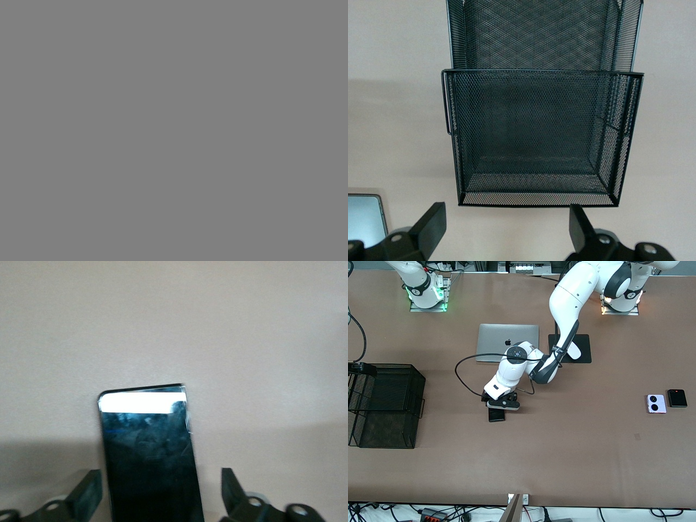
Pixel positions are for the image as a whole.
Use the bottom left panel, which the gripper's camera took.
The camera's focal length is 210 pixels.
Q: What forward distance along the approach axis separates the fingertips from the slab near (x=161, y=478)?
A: 0.3in.
